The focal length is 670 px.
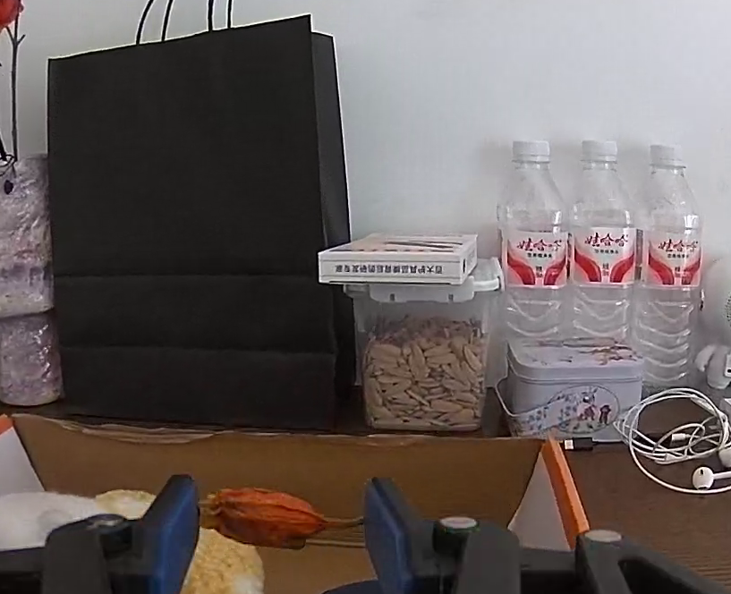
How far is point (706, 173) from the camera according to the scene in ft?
1.844

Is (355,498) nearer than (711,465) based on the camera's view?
Yes

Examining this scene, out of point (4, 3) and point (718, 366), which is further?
point (718, 366)

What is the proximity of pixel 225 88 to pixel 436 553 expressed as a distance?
0.468 metres

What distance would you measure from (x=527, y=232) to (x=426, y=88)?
0.521 feet

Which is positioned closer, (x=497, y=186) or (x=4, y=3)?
(x=4, y=3)

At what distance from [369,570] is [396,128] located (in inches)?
15.56

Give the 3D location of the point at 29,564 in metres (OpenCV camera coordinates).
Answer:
(-0.047, 0.038, 0.081)

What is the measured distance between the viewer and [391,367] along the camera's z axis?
514mm

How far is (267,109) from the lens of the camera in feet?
1.617

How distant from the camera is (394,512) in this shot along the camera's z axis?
0.111 m

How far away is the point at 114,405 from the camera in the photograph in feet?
1.847

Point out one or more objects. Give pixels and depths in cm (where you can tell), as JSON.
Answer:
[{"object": "dried orange flower", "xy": [273, 518]}, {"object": "box", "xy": [282, 460], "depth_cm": 35.4}]

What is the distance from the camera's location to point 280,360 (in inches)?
20.79

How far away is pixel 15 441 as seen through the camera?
37.1cm

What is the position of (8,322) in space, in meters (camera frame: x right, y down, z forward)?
(-0.338, 0.021, 0.568)

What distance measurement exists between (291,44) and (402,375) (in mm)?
267

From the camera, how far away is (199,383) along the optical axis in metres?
0.544
